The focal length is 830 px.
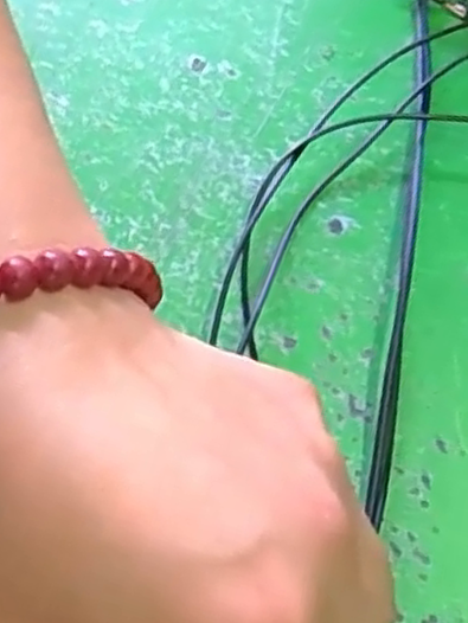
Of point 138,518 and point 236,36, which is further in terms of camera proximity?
point 236,36

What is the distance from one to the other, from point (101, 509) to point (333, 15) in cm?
20.9

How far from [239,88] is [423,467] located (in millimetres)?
134

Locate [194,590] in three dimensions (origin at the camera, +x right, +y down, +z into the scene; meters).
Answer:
(-0.007, 0.046, 0.146)

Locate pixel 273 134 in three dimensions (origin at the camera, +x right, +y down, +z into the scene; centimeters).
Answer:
(1.3, -5.8, 26.9)

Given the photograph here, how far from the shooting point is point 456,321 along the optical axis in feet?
0.80

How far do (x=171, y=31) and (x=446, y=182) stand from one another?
0.358 feet

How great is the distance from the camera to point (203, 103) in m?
0.28

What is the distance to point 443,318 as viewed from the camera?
0.24 m

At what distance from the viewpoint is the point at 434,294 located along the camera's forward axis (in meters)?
0.25

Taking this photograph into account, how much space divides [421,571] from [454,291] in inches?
3.07

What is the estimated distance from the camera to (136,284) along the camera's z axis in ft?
0.60

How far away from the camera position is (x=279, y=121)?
272 mm

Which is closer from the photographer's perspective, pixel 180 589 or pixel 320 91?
pixel 180 589

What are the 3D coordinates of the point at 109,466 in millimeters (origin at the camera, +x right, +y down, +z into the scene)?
(-22, 27, 150)

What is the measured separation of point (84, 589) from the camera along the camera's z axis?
147mm

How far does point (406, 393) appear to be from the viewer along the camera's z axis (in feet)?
0.78

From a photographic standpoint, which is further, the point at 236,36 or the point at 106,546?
the point at 236,36

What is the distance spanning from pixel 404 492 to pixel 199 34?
0.17 m

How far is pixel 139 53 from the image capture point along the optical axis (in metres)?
0.28
